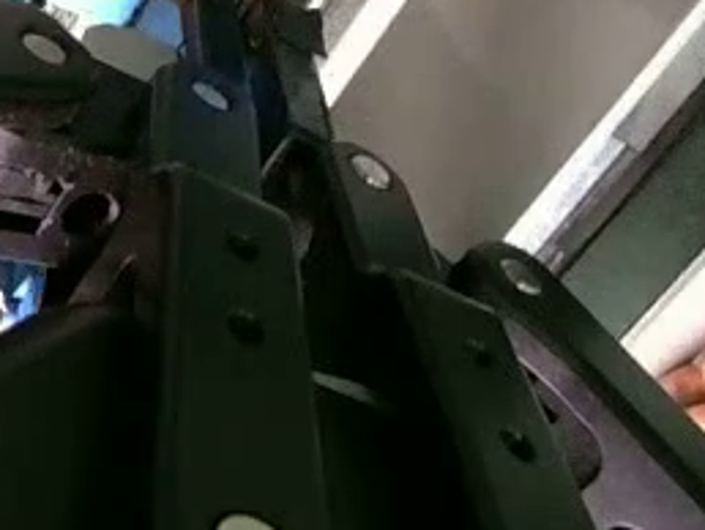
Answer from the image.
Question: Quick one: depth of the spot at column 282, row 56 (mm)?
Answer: Roughly 145 millimeters from the viewpoint.

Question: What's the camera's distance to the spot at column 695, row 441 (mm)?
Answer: Somewhere near 114 millimeters.

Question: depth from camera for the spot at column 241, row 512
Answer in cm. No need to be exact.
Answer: The depth is 7 centimeters.

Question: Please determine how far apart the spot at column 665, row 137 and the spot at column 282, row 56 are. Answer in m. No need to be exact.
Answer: About 0.07 meters.

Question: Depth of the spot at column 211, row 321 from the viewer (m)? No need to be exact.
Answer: I'd say 0.08 meters.

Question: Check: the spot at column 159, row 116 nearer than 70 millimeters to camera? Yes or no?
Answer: no

